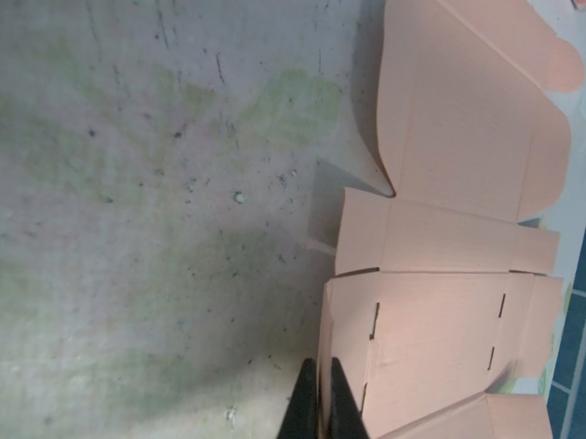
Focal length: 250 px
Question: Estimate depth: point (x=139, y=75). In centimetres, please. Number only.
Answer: 9

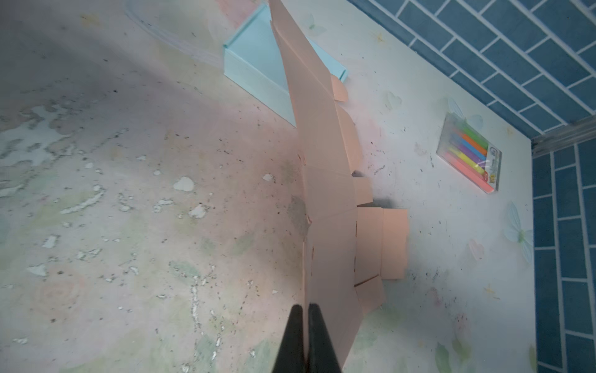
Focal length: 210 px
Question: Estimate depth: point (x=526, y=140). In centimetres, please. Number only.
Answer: 52

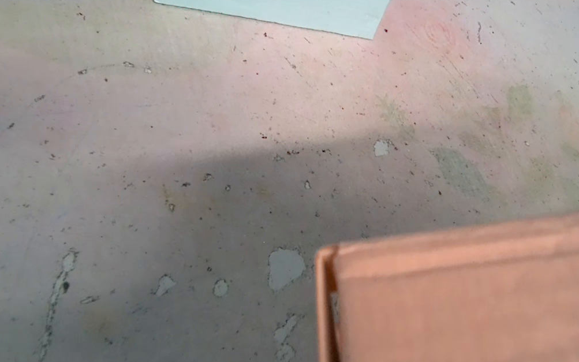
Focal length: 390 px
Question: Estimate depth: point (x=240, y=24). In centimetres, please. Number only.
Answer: 26

